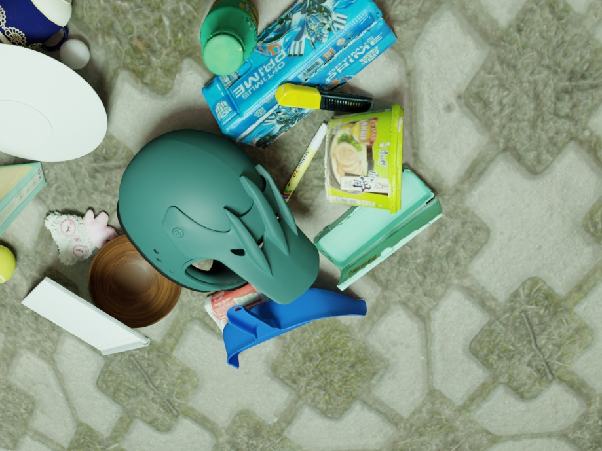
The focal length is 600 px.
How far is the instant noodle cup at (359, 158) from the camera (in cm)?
80.7
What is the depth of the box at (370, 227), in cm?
88.0
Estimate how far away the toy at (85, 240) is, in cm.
95.7
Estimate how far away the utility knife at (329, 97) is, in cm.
78.8
